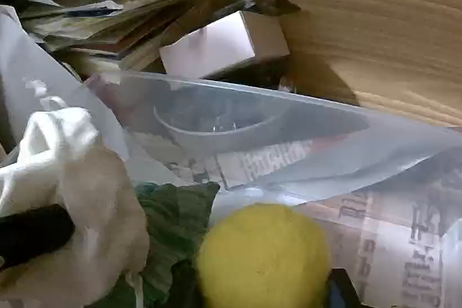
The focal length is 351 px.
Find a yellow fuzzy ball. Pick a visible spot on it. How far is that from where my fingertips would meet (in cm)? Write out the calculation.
Where the fingertips would meet: at (264, 290), depth ~ 12.9 cm
Yellow fuzzy ball: at (265, 269), depth ~ 10.1 cm
Forward = object depth - fingertip depth = 10.1 - 12.9 = -2.8 cm
Right of the fingertips ~ 0.0 cm
Down from the fingertips ~ -1.4 cm
Straight-line distance = sqrt(forward**2 + right**2 + down**2) = sqrt((-2.8)**2 + 0.0**2 + (-1.4)**2) = 3.1 cm
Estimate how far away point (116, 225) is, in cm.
12.7
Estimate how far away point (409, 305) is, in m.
0.172
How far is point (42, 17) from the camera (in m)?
0.190
